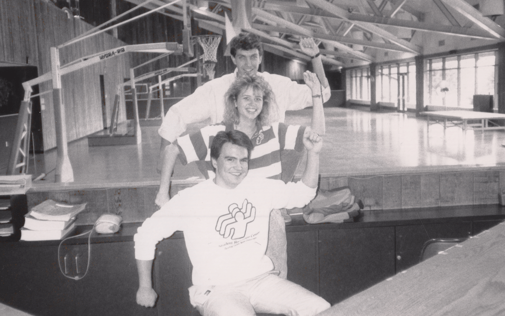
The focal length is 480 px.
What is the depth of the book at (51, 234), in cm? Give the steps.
Edges: (20, 234), (74, 229)
True size ≈ 33.7 cm
Size in pixels = √((74 - 20)² + (234 - 229)²) = 54 px
Distance from the camera = focal length × true size / size in pixels = 480 × 33.7 / 54 = 299.6 cm
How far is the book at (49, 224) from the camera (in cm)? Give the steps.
Edges: (24, 219), (73, 222)
True size ≈ 30.7 cm
Size in pixels = √((73 - 24)² + (222 - 219)²) = 49 px
Distance from the camera = focal length × true size / size in pixels = 480 × 30.7 / 49 = 300.7 cm
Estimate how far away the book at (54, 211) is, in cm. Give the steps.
Edges: (32, 208), (80, 212)
True size ≈ 31.7 cm
Size in pixels = √((80 - 32)² + (212 - 208)²) = 48 px
Distance from the camera = focal length × true size / size in pixels = 480 × 31.7 / 48 = 317.0 cm
